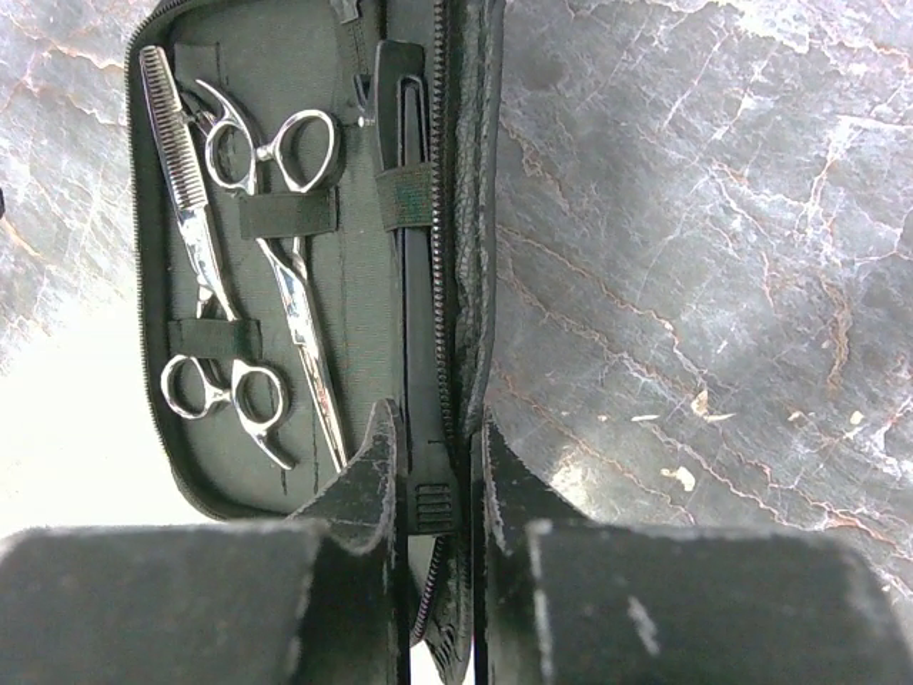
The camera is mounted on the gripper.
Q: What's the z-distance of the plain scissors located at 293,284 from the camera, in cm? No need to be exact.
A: 21
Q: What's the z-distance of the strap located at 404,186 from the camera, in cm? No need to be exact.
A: 14
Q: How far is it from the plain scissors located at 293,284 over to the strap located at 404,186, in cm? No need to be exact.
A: 8
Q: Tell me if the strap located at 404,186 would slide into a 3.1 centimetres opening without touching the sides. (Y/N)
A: Y
